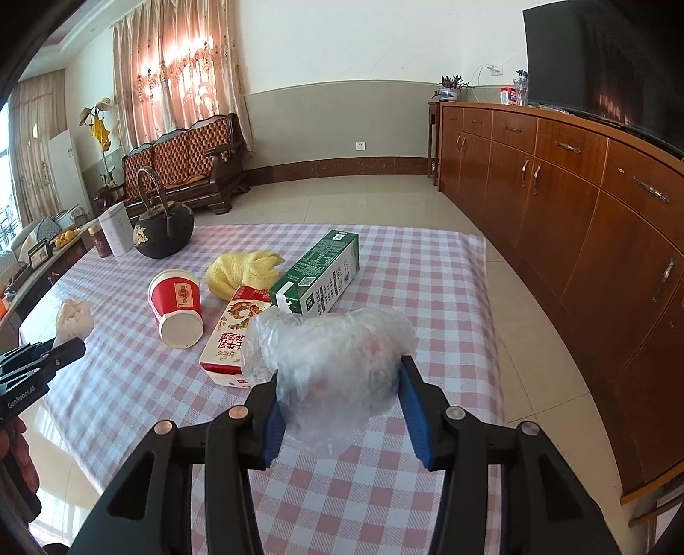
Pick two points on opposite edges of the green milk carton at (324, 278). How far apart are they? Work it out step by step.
Real size ≈ 6.3 cm
Edges: (301, 256), (341, 295)
Apparent size = √((341 − 301)² + (295 − 256)²) = 56 px
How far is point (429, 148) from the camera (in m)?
2.140
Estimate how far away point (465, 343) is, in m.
0.236
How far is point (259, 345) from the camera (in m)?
0.114
